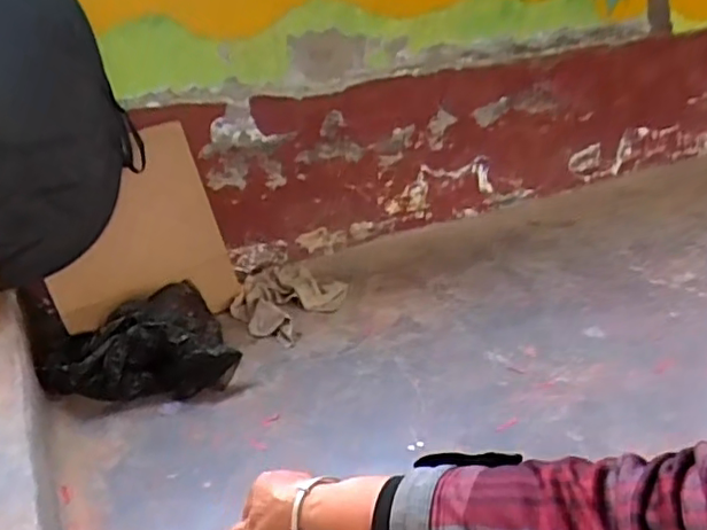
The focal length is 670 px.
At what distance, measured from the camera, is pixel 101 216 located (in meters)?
1.65

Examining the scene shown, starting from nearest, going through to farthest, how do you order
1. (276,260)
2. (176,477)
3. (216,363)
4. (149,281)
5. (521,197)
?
(176,477) → (216,363) → (149,281) → (276,260) → (521,197)

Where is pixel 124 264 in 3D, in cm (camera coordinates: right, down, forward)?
(-58.8, -0.1, 171.2)

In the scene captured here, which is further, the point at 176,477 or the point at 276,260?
the point at 276,260

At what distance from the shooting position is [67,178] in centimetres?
156.7

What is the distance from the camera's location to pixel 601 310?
159.1cm

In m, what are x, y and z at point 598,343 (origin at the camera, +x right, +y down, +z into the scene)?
(0.552, 0.177, 1.503)

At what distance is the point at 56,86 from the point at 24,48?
0.10 m

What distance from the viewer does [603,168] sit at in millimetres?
2394

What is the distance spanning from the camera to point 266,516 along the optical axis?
0.49m

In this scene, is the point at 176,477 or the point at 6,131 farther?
the point at 6,131

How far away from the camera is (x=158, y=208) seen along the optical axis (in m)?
1.74

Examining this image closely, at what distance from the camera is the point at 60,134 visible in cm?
151.7

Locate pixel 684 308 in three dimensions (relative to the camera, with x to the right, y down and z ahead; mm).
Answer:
(805, 105, 1621)

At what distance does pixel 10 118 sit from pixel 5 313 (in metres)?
0.43

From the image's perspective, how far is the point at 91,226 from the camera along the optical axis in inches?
64.31

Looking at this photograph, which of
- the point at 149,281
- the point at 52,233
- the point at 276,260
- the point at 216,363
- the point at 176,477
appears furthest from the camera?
the point at 276,260

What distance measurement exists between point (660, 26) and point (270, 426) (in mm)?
1790

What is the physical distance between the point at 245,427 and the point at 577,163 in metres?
1.58

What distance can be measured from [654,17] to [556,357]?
4.277 feet

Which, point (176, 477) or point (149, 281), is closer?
point (176, 477)

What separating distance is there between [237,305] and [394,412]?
2.064 feet

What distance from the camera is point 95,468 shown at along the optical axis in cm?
124.5
